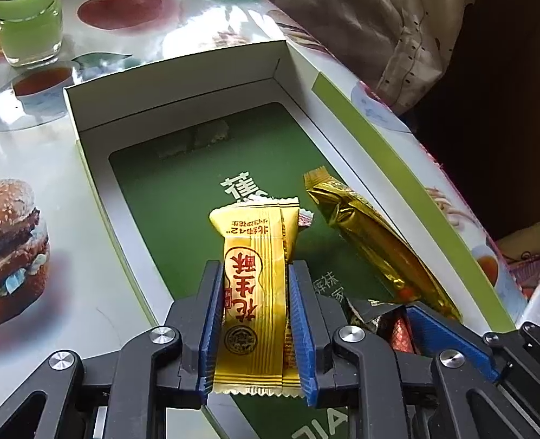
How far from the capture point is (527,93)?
1.893ft

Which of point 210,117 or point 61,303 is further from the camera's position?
point 210,117

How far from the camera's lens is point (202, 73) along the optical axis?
18.6cm

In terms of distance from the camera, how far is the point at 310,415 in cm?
13.3

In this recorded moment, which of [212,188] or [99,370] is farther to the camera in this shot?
[212,188]

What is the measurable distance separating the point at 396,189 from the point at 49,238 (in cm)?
19.0

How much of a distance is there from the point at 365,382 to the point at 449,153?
913 mm

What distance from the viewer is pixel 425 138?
0.794 m

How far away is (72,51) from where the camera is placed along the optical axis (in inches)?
7.90

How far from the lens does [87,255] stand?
0.142 metres

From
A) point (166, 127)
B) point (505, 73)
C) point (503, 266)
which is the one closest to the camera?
point (166, 127)

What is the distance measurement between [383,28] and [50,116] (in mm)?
542

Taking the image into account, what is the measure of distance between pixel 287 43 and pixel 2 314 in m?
0.232

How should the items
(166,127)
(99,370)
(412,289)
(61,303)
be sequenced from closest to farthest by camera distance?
(99,370) → (61,303) → (412,289) → (166,127)

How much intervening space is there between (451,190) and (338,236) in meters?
0.115

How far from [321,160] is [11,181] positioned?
0.612 ft

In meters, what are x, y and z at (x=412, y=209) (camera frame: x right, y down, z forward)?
(0.082, -0.004, 0.179)

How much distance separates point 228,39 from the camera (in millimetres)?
246

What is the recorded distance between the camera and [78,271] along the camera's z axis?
137 millimetres

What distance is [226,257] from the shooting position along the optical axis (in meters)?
0.121

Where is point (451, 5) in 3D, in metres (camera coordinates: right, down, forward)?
(0.325, -0.357, 0.425)

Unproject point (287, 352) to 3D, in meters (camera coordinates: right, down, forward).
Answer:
(0.007, 0.048, 0.113)

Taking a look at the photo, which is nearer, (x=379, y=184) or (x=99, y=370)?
(x=99, y=370)
